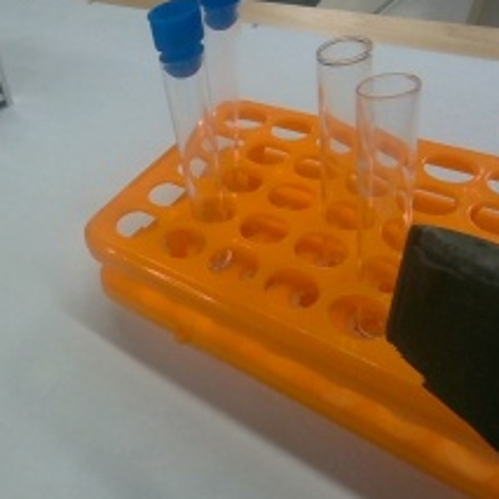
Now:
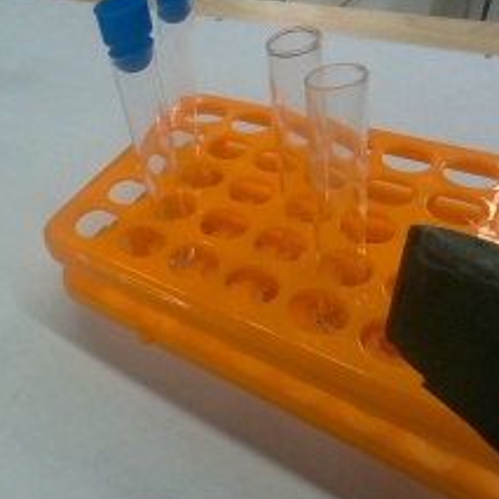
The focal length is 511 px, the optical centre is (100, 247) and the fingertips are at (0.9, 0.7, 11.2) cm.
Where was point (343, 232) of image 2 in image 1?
[385, 240]
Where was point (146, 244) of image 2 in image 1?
[184, 246]
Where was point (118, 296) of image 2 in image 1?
[155, 296]
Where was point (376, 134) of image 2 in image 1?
[421, 144]
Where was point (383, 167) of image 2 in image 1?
[424, 176]
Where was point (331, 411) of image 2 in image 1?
[367, 415]
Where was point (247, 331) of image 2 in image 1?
[284, 334]
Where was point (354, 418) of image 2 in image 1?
[391, 423]
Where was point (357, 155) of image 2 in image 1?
[403, 165]
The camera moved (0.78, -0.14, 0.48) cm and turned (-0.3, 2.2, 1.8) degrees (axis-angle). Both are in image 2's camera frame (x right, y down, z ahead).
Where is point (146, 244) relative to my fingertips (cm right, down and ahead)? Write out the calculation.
Match in image 1: (184, 246)
Lens distortion: small
Corrected for the turn = (184, 246) rotated by (0.3, -2.2, -1.8) degrees = (164, 241)
Disparity in x = 164 - 146 = 18 px
Pixels from centre = 164 - 100 = 64 px
Depth = (focal length * move right - pixels from centre * move ahead) / disparity = (511 * 0.78 - 64 * 0.48) / 18 = (398.58 - 30.72) / 18 = 367.86 / 18 = 20.4 cm
Right of the camera = (x - centre x) * depth / focal length = (146 - 100) * 20.4 / 511 = 1.8 cm
Down from the camera = (y - centre y) * depth / focal length = (244 - 247) * 20.4 / 511 = -0.1 cm
Offset = (right, down, depth) - fingertips = (1.8, -0.1, 20.4) - (0.9, 0.7, 11.2) = (0.9, -0.8, 9.2) cm
Between the fingers? no
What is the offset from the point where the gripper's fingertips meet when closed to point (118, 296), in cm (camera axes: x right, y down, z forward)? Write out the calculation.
Match in image 1: (155, 296)
Lens distortion: small
Corrected for the turn = (155, 296) rotated by (0.3, -2.2, -1.8) degrees = (137, 292)
Disparity in x = 137 - 118 = 19 px
Pixels from centre = 137 - 100 = 37 px
Depth = (focal length * move right - pixels from centre * move ahead) / disparity = (511 * 0.78 - 37 * 0.48) / 19 = (398.58 - 17.76) / 19 = 380.82 / 19 = 20.0 cm
Right of the camera = (x - centre x) * depth / focal length = (118 - 100) * 20.0 / 511 = 0.7 cm
Down from the camera = (y - centre y) * depth / focal length = (296 - 247) * 20.0 / 511 = 1.9 cm
Offset = (right, down, depth) - fingertips = (0.7, 1.9, 20.0) - (0.9, 0.7, 11.2) = (-0.2, 1.2, 8.8) cm
Between the fingers? no
